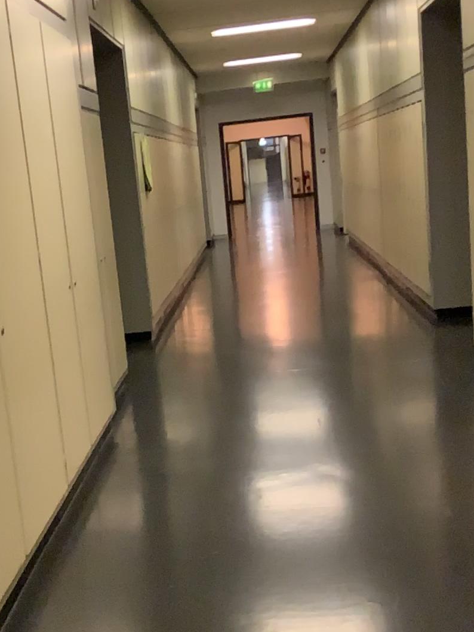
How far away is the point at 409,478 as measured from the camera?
4148 mm

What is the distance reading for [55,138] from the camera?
4.44 m

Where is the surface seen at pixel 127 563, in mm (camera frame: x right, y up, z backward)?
(-406, -920, -3488)

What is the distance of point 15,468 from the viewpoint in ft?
10.8

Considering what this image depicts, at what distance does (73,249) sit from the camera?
4625mm

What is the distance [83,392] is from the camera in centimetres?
468

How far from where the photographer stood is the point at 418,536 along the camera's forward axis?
139 inches

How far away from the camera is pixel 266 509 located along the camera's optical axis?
392 centimetres

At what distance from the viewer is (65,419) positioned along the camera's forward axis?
418cm

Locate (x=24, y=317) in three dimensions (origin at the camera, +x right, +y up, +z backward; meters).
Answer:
(-0.79, 0.00, -3.50)

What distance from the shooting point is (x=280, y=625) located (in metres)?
2.94

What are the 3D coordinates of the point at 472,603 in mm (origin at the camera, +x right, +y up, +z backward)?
(730, -894, -2990)
